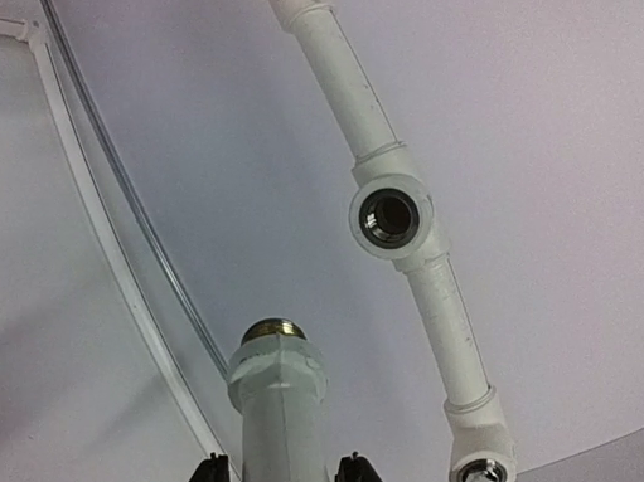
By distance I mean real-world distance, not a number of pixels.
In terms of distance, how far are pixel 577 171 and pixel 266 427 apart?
57.3 centimetres

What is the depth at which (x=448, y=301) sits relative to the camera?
8.24 inches

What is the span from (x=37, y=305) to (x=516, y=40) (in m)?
0.662

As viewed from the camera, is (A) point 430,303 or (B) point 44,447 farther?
(B) point 44,447

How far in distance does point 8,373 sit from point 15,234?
15.9 centimetres

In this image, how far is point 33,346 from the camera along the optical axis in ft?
1.225

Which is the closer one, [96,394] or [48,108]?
[96,394]

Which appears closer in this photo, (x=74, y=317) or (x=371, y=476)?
(x=371, y=476)

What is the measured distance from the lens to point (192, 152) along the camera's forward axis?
24.43 inches

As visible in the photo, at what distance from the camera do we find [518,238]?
1.832ft

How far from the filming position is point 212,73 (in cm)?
58.3

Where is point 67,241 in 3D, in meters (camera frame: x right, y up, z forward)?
(-0.315, 0.003, 0.476)

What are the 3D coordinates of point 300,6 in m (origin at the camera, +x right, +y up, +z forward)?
(-0.009, 0.118, 0.198)

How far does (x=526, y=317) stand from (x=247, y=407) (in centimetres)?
58.1

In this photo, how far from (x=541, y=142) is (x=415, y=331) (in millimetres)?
322

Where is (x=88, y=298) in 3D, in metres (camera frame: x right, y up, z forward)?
(-0.284, -0.069, 0.474)

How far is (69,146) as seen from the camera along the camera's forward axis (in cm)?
53.7

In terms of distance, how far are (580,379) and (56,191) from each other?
2.668ft

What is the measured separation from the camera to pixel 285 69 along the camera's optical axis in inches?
22.17

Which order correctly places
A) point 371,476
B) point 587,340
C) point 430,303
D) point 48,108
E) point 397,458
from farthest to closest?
point 397,458 > point 587,340 > point 48,108 > point 430,303 > point 371,476

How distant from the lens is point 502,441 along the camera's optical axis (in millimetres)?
210

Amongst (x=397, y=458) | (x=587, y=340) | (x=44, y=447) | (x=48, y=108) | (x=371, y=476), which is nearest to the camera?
(x=371, y=476)

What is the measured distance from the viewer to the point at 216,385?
2.107ft
